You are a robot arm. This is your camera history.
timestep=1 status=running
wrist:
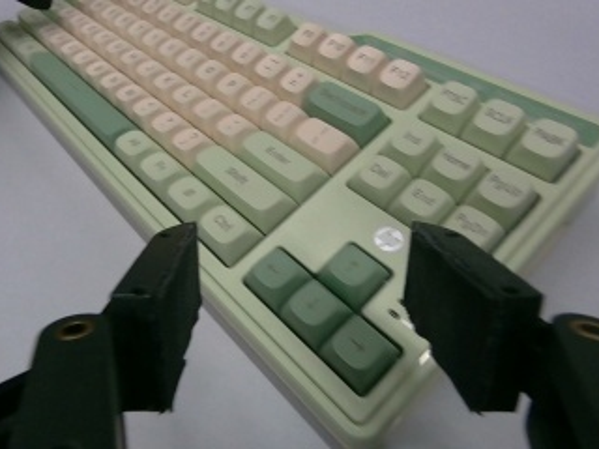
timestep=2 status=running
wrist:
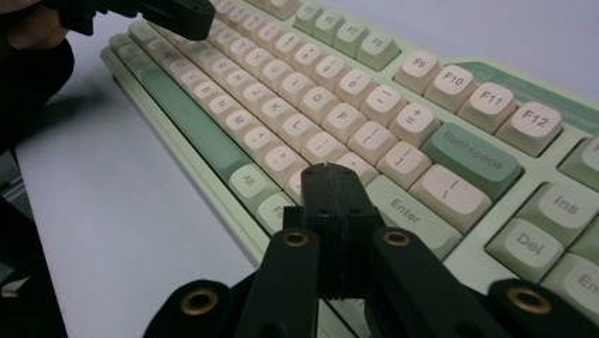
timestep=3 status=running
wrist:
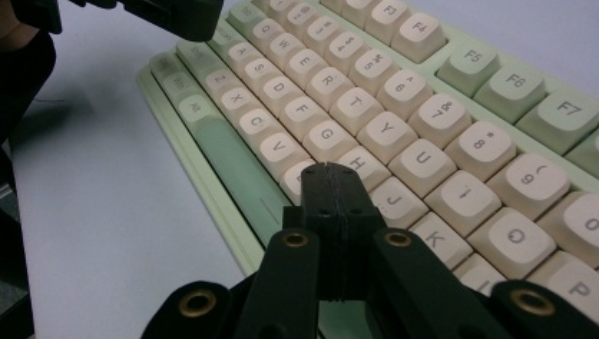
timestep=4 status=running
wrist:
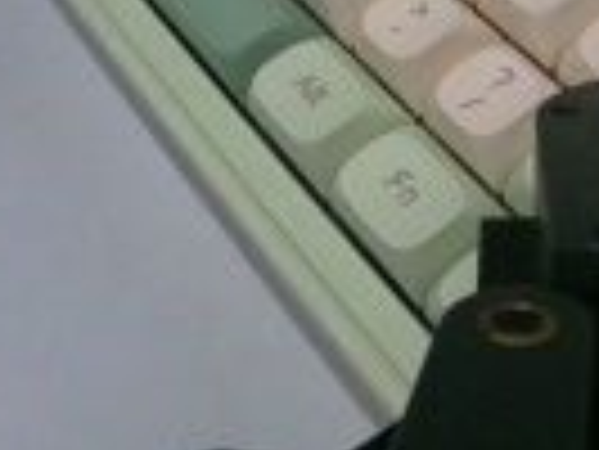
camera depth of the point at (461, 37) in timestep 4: 0.14 meters
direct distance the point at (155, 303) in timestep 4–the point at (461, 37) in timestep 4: 0.07 meters
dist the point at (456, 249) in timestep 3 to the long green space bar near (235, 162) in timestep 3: 0.09 meters
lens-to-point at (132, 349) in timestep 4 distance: 0.18 meters
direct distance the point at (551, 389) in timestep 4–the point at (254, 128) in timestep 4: 0.10 meters
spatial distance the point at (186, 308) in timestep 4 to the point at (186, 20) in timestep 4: 0.05 meters
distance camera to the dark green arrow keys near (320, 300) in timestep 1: 0.13 meters
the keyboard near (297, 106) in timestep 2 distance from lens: 0.17 meters
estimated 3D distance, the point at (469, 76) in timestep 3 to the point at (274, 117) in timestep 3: 0.08 meters
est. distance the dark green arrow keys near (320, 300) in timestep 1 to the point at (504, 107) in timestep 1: 0.10 meters
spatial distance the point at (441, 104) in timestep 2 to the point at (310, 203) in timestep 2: 0.10 meters
